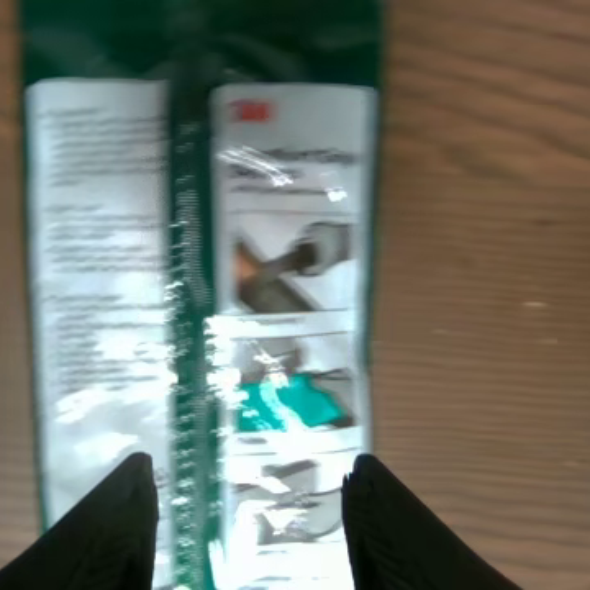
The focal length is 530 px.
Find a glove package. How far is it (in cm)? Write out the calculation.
Location: (200, 100)
Edge pixels: (31, 295), (367, 295)
Size in the image = 367 − 31 = 336 px
Physical size ≈ 13.1 cm
Distance from the camera = focal length × physical size ÷ size in the image = 530 × 13.1 ÷ 336 = 20.7 cm
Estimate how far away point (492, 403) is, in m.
0.234
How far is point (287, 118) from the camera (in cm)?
19.9
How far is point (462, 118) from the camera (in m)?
0.221
